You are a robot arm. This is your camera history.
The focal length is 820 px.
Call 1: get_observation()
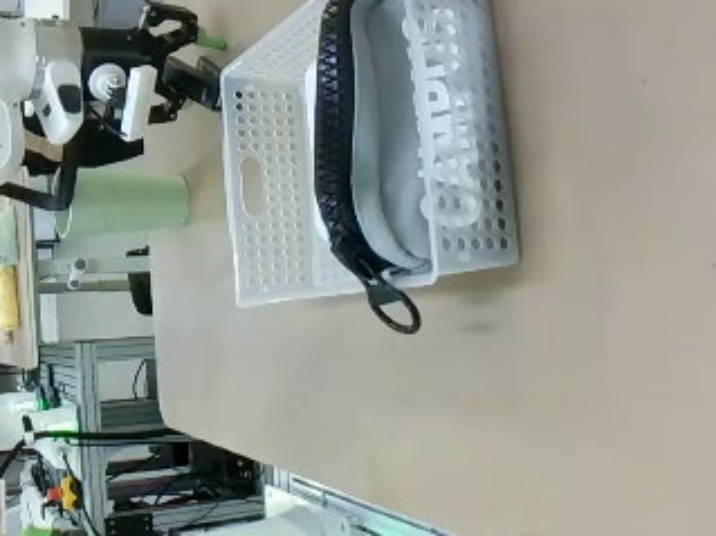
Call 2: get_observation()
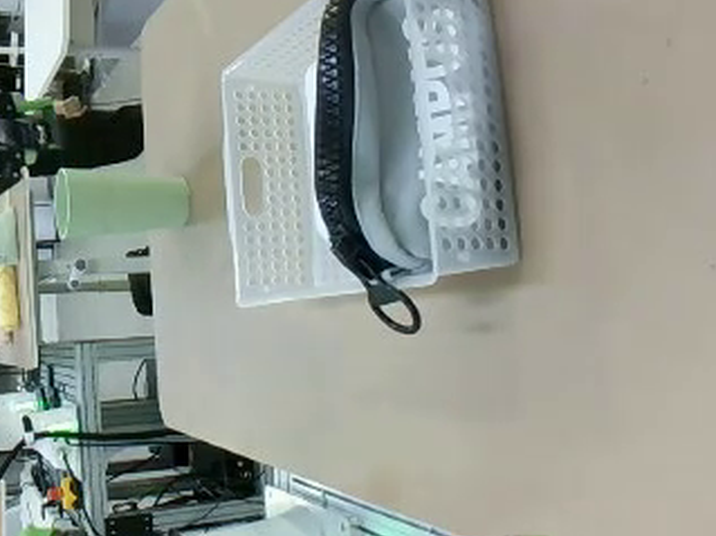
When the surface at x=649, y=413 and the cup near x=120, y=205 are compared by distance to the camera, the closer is the surface at x=649, y=413.
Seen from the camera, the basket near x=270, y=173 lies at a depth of 75 centimetres.
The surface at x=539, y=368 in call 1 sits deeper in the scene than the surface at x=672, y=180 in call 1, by 13 centimetres.
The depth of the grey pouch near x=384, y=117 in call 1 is 51 centimetres.
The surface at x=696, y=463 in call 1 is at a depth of 43 centimetres.
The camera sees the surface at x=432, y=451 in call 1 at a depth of 71 centimetres.
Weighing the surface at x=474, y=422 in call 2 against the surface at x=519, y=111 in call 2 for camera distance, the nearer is the surface at x=519, y=111 in call 2.
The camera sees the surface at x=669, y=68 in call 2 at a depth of 41 centimetres.
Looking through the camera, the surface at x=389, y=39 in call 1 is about 50 centimetres away.
